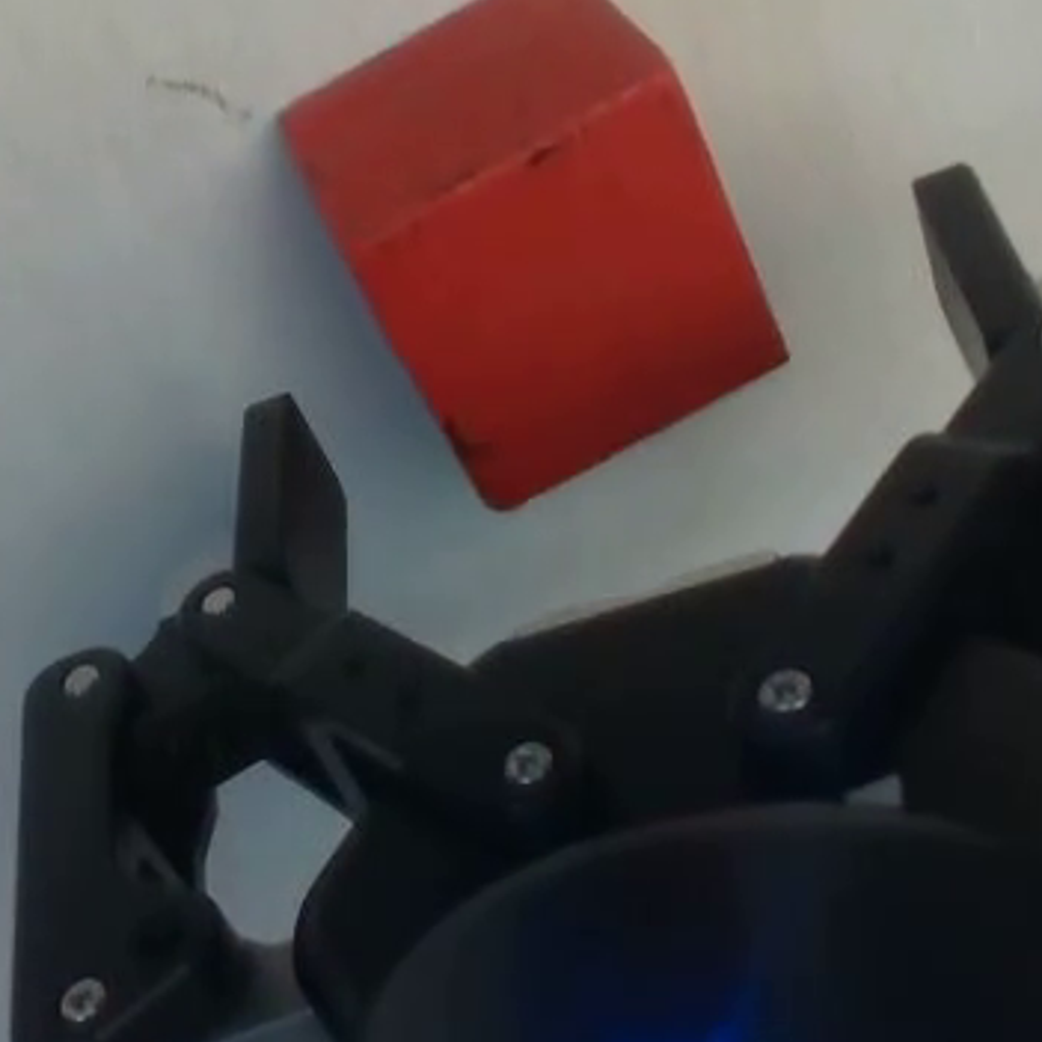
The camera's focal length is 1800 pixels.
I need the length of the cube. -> 0.067 meters.
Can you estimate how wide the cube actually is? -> 0.047 meters.
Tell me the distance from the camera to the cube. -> 0.233 meters.
